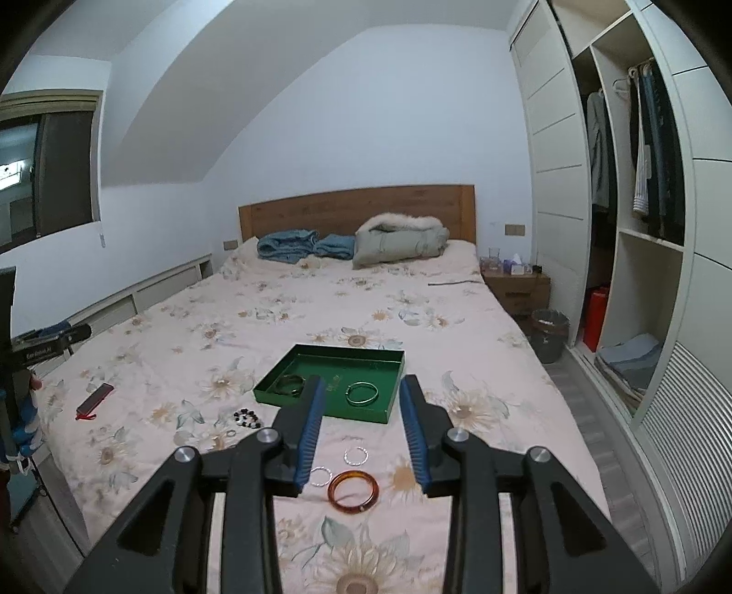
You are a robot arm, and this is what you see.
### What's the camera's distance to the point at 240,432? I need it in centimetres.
Its depth is about 47.1 centimetres.

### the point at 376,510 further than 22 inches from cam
no

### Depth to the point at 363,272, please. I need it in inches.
It's 60.4 inches away.

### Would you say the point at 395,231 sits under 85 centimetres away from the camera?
no

